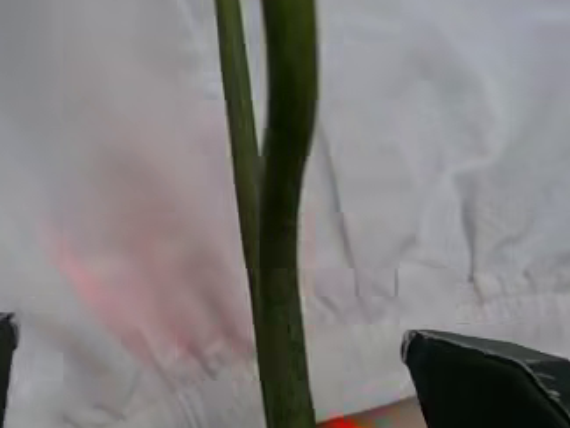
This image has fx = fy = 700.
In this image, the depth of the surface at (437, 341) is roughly 0.097 metres.
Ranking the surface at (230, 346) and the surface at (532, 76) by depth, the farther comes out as the surface at (532, 76).
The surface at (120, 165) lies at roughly 0.209 metres from the camera.
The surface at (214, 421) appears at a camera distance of 0.201 metres.
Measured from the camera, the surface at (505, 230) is 0.254 metres away.
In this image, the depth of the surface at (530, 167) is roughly 0.263 metres.
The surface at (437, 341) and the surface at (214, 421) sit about 0.120 metres from each other.
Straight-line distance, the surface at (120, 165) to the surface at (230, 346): 0.064 metres.
